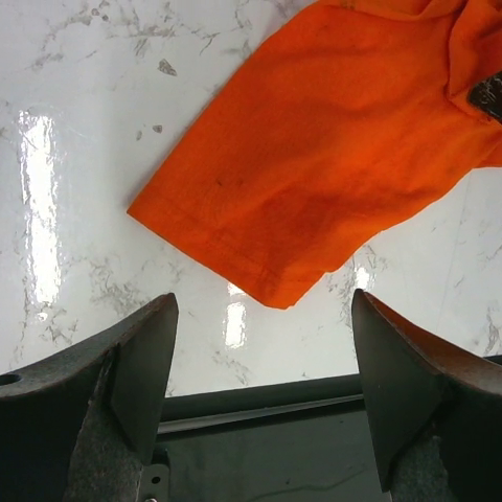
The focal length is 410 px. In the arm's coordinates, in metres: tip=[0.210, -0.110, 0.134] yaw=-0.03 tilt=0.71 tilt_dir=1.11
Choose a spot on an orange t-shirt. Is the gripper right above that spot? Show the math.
Orange t-shirt: at (345, 158)
Going straight down, the gripper lands at: (200, 238)
Offset right in the picture ~ 0.094 m
Offset up in the picture ~ 0.048 m
Picture right, in the arm's axes = (cos(yaw), sin(yaw)) = (cos(-0.03), sin(-0.03)) = (1.000, -0.030)
Picture up, in the arm's axes = (-sin(yaw), cos(yaw)) = (0.030, 1.000)
Move = offset right * picture right + offset up * picture up = 0.094 * (1.000, -0.030) + 0.048 * (0.030, 1.000) = (0.095, 0.045) m
Target = tip + move = (0.210, -0.110) + (0.095, 0.045) = (0.305, -0.065) m
Length of the move = sqrt(0.095**2 + 0.045**2) = 0.105 m
Lined up (within 0.02 m)? 0.105 >= 0.02, so no
